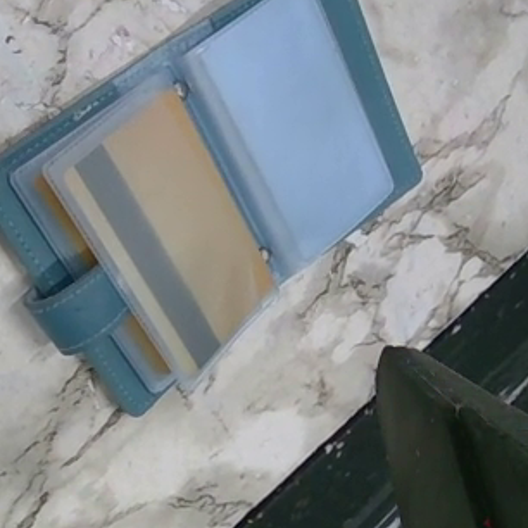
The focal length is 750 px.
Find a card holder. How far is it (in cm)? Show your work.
Pixel: (263, 78)
Edges: (136, 63), (285, 278)
Span in pixels = √((285 − 136)² + (278 − 63)²) = 262 px
Actual span ≈ 9.9 cm
Depth = focal length × actual span / span in pixels = 750 × 9.9 / 262 = 28.3 cm
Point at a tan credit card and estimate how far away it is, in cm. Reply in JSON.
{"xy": [147, 192], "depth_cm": 24.3}
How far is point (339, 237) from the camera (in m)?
0.30
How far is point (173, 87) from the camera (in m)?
0.25
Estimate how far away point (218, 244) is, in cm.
26.4
